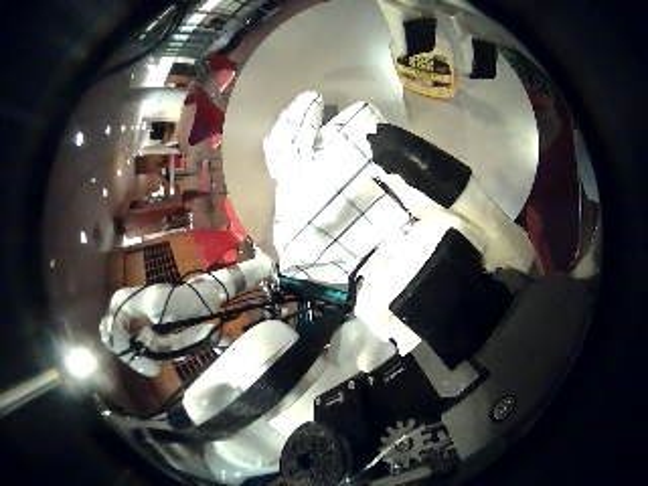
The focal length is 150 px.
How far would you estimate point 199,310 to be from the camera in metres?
0.299

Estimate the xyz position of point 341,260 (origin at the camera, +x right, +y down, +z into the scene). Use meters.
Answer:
(0.031, 0.036, 0.259)

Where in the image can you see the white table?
(527,163)

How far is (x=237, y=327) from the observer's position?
202.9 cm

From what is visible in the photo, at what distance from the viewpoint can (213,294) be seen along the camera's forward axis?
0.358 m

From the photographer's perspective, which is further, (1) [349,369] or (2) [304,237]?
(2) [304,237]

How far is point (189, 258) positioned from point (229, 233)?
2224mm

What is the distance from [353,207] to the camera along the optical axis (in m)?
0.205

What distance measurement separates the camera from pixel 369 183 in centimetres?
18.9

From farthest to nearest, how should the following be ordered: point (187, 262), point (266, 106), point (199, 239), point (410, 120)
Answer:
point (187, 262) > point (199, 239) > point (266, 106) > point (410, 120)

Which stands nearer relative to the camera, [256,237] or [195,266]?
[256,237]

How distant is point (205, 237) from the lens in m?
1.144

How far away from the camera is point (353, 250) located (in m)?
0.241

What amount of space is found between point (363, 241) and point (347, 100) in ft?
0.838

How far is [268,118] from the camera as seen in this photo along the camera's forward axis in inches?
12.84

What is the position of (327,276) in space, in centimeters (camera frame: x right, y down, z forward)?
(0.8, 6.7, 27.3)

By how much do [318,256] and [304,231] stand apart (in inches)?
1.94

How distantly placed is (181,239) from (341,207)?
13.576 feet
